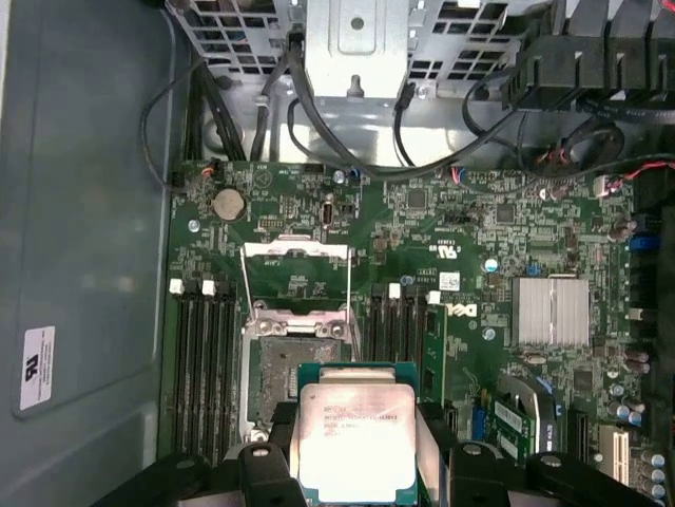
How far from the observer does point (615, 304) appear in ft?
0.880

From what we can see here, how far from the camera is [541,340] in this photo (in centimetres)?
25.8

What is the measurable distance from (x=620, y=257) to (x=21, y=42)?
32.7 cm

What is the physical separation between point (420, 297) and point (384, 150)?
0.341 feet

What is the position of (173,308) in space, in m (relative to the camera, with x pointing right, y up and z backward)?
(-0.105, -0.033, -0.272)

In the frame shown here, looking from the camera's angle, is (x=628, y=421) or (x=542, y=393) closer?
(x=542, y=393)

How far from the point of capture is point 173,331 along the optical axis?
10.68 inches

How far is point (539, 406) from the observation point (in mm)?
200

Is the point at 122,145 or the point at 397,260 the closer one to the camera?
the point at 122,145

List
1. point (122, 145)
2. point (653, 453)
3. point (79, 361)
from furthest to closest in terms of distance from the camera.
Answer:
point (653, 453), point (122, 145), point (79, 361)

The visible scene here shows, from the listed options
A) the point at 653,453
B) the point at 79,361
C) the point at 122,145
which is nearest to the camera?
the point at 79,361

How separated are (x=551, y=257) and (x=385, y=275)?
0.108 metres

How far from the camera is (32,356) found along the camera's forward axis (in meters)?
0.160

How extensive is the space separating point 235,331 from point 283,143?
0.132 m

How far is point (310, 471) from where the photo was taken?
0.152 metres

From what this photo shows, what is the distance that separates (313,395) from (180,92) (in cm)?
22.9

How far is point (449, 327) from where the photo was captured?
0.885 feet

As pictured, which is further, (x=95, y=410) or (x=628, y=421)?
(x=628, y=421)

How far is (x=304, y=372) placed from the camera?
160mm

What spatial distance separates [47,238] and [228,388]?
0.481ft

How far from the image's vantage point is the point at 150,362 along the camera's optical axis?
25.9cm

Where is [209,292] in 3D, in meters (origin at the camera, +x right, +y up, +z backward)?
(-0.077, -0.021, -0.256)

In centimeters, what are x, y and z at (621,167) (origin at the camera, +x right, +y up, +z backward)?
(19.0, 6.0, -27.4)
